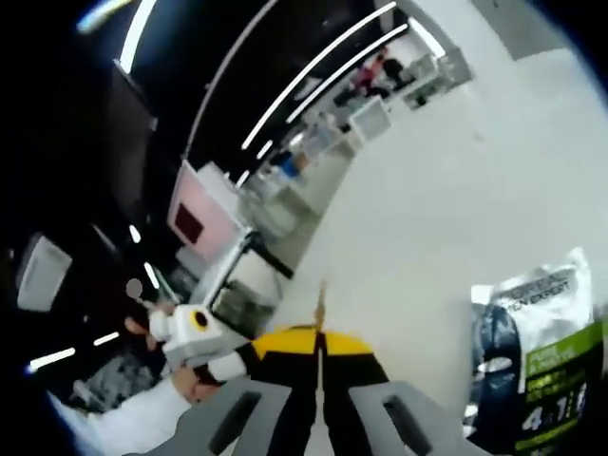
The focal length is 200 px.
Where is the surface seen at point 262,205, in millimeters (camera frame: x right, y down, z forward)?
(-973, -565, 3524)

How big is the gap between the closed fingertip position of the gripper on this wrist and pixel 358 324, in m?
0.099

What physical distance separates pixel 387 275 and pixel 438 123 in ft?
1.555

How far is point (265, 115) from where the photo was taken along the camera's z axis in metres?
3.309

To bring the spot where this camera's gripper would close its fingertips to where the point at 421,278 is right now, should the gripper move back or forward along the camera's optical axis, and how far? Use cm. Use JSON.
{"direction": "forward", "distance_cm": 6.0}

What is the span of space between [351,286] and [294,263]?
2377 millimetres

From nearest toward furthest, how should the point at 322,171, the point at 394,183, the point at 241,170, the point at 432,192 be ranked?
the point at 432,192 < the point at 394,183 < the point at 322,171 < the point at 241,170

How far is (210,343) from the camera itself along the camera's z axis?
18.4 cm

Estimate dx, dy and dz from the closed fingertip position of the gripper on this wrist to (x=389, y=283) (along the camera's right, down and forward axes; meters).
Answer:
(0.073, -0.001, 0.092)

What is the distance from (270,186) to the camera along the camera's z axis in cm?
314.6

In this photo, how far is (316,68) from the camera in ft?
9.047

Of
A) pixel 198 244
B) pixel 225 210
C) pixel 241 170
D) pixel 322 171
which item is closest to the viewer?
pixel 225 210

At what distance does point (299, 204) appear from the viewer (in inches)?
136.36

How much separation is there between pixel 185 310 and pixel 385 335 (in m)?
0.217

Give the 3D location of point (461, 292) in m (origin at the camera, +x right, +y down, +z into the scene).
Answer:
(0.128, 0.049, 0.140)

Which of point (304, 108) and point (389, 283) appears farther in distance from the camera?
point (304, 108)

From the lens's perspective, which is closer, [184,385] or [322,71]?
[184,385]

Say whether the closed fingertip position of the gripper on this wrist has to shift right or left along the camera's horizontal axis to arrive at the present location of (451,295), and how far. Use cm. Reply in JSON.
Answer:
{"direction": "right", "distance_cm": 10.9}

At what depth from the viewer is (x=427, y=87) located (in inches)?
70.71

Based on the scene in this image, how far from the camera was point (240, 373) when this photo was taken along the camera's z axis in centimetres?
14.1

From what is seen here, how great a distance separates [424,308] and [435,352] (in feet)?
0.158

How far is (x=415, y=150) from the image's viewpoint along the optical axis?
16.42 inches

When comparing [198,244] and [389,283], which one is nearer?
[389,283]

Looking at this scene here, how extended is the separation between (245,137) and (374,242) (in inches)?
163.63

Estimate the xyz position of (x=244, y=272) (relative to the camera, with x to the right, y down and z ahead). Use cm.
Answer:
(-62.0, 30.4, 164.2)

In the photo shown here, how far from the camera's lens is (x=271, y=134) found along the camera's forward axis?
3546mm

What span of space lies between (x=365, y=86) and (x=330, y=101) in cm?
74.5
